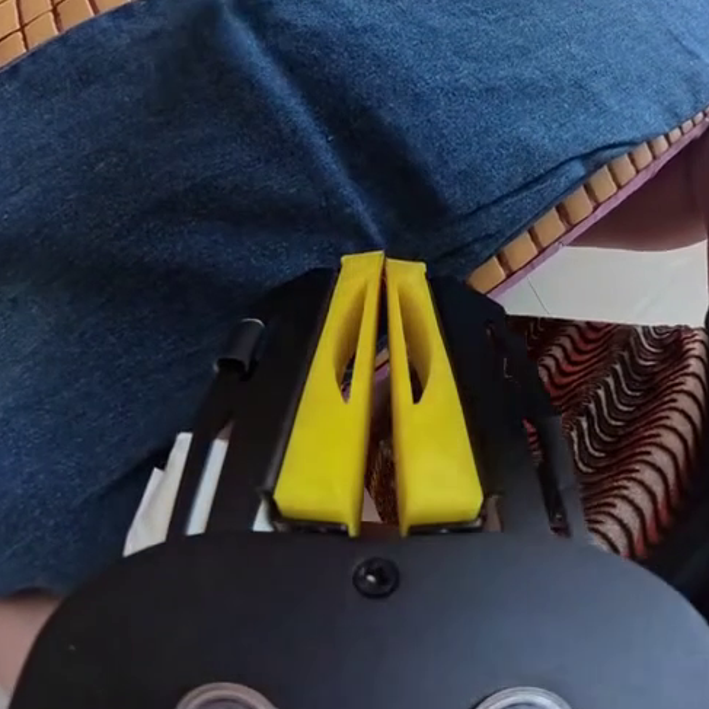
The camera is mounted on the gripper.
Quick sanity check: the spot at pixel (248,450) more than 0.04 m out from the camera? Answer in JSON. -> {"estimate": true}
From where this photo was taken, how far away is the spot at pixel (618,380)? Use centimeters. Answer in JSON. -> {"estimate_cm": 27.7}
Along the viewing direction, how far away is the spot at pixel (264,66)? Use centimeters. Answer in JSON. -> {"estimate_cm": 14.8}
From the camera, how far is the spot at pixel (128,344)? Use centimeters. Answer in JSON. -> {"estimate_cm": 15.3}
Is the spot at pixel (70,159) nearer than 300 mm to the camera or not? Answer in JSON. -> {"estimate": true}
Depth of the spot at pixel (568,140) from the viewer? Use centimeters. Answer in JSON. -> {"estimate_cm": 16.8}
